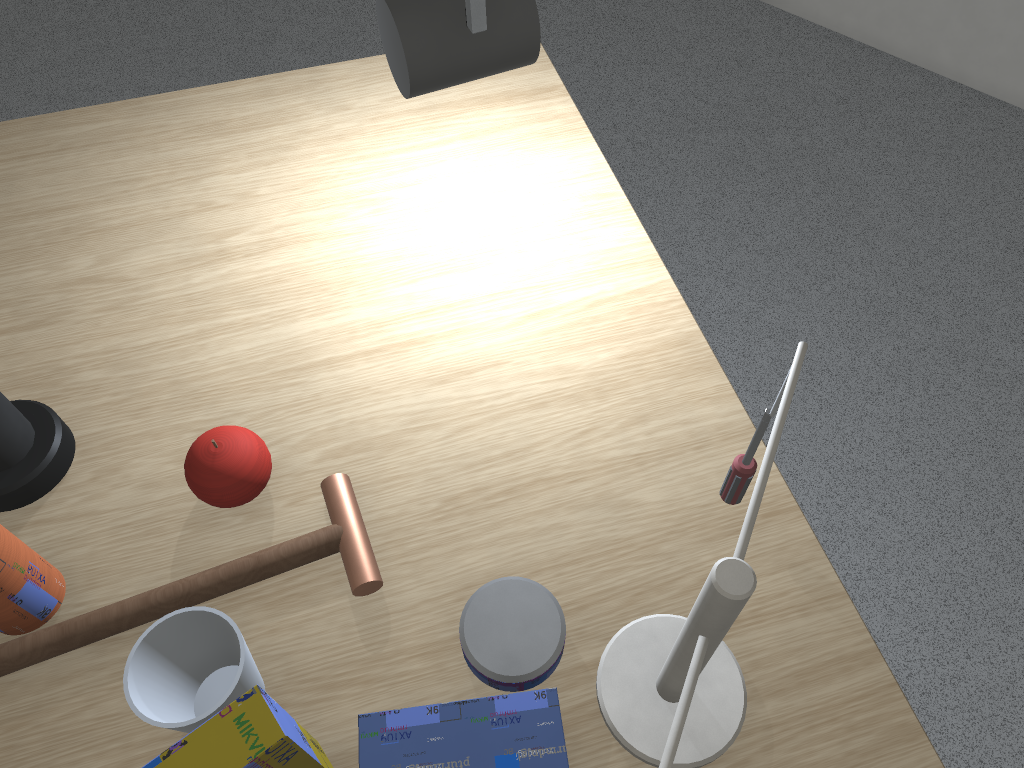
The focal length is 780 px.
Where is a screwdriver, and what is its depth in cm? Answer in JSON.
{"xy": [743, 466], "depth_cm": 63.3}
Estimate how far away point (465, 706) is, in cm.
54.5
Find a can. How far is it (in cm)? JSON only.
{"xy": [512, 633], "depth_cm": 61.7}
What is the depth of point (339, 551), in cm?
68.5
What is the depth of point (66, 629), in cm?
63.4
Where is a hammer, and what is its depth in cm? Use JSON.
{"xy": [215, 583], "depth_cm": 65.6}
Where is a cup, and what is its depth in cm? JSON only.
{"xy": [188, 669], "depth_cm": 60.8}
